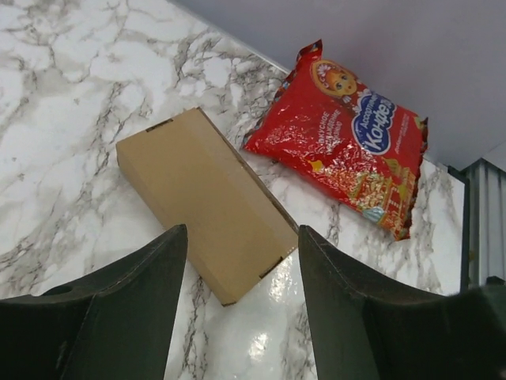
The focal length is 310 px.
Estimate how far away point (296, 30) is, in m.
0.463
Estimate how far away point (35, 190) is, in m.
0.292
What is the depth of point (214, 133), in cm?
32.3
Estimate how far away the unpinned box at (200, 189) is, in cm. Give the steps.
True span ≈ 17.7 cm
Opposite edges: (151, 127), (267, 273)
Apparent span = sqrt((267 - 151)^2 + (273 - 127)^2) = 186 px
Depth = focal length * true span / apparent span = 310 * 17.7 / 186 = 29.5 cm
